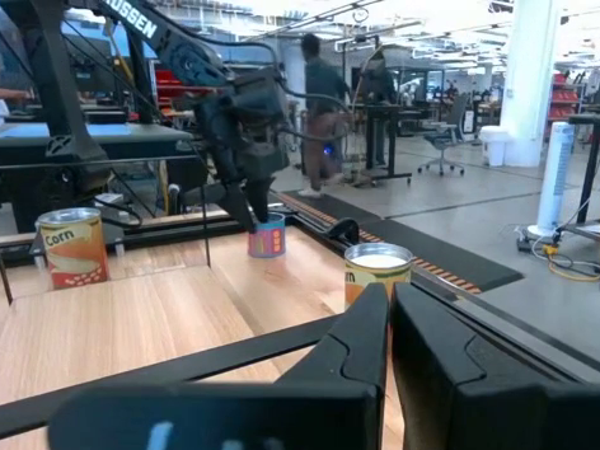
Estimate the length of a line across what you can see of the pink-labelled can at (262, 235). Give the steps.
True span ≈ 5.6 cm
Edges: (249, 235), (285, 235)
Apparent span = 285 − 249 = 36 px
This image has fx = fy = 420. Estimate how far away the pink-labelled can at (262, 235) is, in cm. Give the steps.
Depth = focal length × true span / apparent span = 420 × 5.6 / 36 = 65.3 cm
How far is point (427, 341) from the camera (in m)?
0.072
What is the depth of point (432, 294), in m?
0.504
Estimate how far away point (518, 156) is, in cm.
504.2
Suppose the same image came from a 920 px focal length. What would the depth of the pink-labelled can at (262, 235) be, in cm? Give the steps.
Depth = focal length × true span / apparent span = 920 × 5.6 / 36 = 143.1 cm
